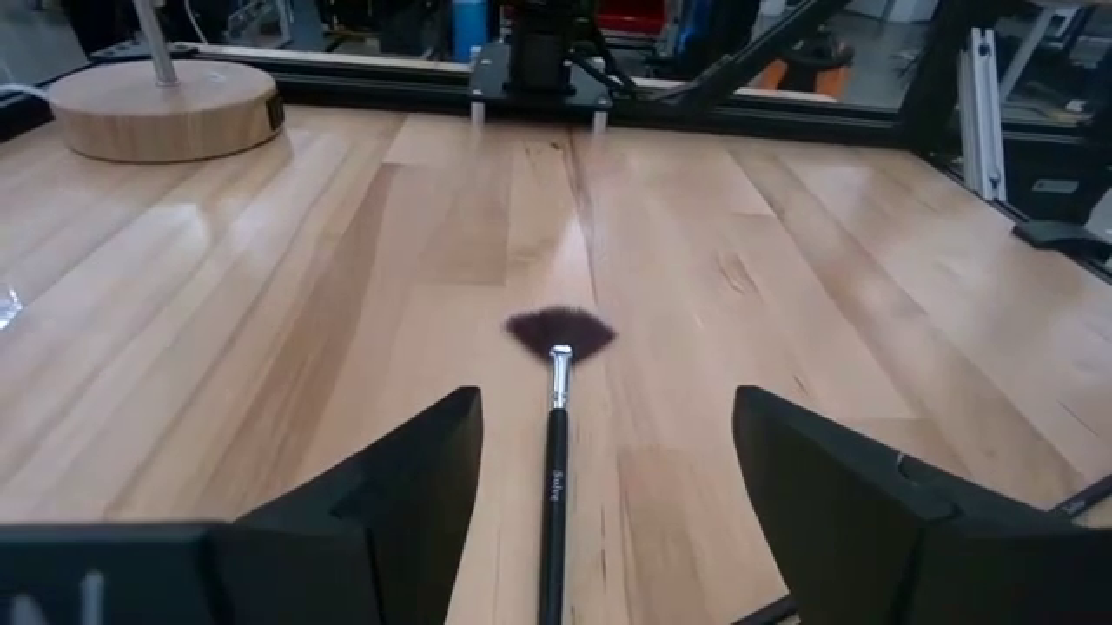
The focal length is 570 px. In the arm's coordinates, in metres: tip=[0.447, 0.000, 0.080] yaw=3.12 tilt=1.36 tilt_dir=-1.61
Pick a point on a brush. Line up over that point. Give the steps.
Brush: at (562, 332)
Going straight down, the gripper lands: below the image
Gap right in the image: about -0.005 m
Gap up in the image: about 0.136 m
Image right, in the arm's axes = (cos(yaw), sin(yaw)) = (cos(3.12), sin(3.12)) = (-1.000, 0.022)
Image up, in the arm's axes = (-sin(yaw), cos(yaw)) = (-0.022, -1.000)
Move = gap right * image right + gap up * image up = -0.005 * (-1.000, 0.022) + 0.136 * (-0.022, -1.000) = (0.002, -0.136) m
Goal = tip + move = (0.447, 0.000) + (0.002, -0.136) = (0.449, -0.136) m
Length of the move = sqrt(0.002^2 + (-0.136)^2) = 0.136 m
Already lined up (within 0.02 m)? 0.136 >= 0.02, so no
